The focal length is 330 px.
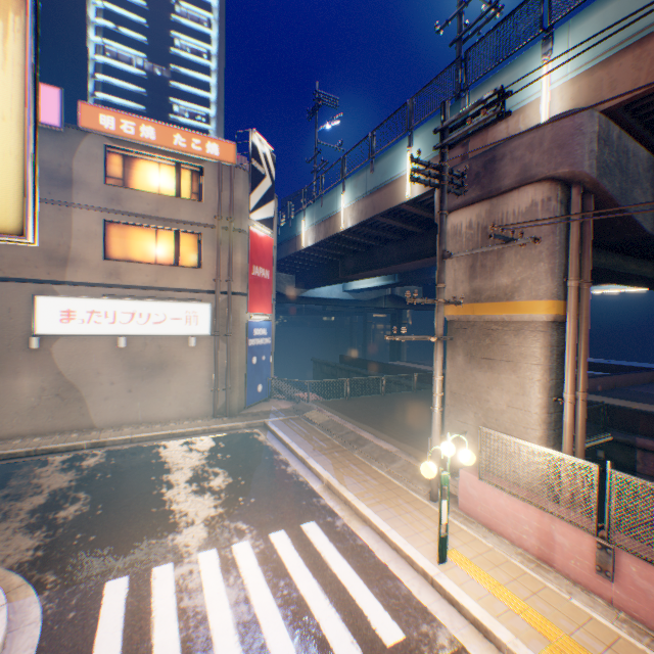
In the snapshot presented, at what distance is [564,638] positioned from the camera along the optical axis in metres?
4.69

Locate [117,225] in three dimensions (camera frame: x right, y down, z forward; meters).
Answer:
(-8.84, -4.28, 13.77)

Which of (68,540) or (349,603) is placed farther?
(68,540)

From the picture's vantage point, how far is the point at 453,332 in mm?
9953

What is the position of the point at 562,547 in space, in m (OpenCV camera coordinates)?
(4.24, 3.96, 5.88)

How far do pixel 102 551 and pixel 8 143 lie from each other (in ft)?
23.7

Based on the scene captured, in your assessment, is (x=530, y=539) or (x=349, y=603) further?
(x=530, y=539)

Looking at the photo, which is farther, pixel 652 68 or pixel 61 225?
pixel 61 225

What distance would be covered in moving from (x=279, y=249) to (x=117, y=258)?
13528 mm

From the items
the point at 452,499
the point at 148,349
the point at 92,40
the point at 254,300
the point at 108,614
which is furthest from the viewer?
the point at 92,40

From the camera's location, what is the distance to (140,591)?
559 centimetres

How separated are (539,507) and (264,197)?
17.0 meters

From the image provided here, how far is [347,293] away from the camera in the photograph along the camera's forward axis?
114 ft

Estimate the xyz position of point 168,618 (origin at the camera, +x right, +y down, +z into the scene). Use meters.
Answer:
(-2.48, 4.54, 5.09)

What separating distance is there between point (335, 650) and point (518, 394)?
21.3 feet

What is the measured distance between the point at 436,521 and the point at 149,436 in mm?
10587

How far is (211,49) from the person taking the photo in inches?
1613

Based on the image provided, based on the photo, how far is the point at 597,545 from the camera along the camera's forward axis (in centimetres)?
536

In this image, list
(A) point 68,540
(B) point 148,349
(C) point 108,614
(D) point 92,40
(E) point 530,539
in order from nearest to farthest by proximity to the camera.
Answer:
(C) point 108,614 → (E) point 530,539 → (A) point 68,540 → (B) point 148,349 → (D) point 92,40

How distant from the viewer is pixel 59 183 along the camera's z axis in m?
12.4

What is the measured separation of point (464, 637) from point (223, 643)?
3.56 metres

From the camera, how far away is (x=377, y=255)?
797 inches

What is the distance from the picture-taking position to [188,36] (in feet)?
130
